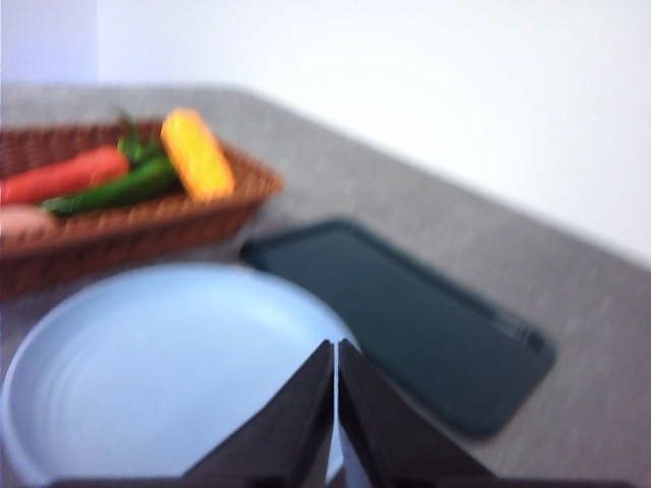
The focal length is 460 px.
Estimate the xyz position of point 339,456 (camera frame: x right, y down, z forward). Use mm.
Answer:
(3, 121, 262)

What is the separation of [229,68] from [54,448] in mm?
955

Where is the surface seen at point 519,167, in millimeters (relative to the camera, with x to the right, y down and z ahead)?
(293, -120, 732)

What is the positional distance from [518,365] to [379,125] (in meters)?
0.589

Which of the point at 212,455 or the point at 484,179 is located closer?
the point at 212,455

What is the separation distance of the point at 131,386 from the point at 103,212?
0.188 m

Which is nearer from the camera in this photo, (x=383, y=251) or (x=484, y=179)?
(x=383, y=251)

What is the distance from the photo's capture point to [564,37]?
2.121ft

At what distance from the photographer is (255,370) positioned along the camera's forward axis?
0.315 m

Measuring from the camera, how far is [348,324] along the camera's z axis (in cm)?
37.1

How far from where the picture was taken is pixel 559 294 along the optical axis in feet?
1.671

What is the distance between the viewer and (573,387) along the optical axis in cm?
37.2

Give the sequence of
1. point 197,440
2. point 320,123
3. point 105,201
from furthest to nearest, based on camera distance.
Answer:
point 320,123, point 105,201, point 197,440

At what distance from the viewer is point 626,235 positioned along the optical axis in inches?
26.16

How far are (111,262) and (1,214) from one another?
0.258ft

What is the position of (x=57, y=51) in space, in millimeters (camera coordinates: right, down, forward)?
(-631, -437, 1051)

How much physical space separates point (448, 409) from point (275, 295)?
15.0 cm

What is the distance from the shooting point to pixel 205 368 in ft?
1.001

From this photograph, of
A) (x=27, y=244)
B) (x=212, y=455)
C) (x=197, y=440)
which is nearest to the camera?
(x=212, y=455)

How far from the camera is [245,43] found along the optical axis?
3.277 ft

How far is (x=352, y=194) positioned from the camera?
63.9cm

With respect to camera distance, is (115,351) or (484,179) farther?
(484,179)

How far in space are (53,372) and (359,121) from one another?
2.383ft
